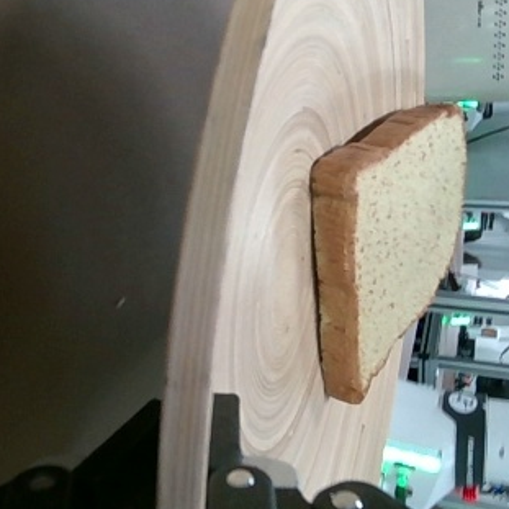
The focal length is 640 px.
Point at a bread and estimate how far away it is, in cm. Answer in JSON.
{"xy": [396, 234], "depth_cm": 23.8}
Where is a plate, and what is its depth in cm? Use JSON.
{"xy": [283, 267], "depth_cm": 19.7}
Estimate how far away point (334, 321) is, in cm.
22.7
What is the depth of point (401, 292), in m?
0.252
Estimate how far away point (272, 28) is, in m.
0.113
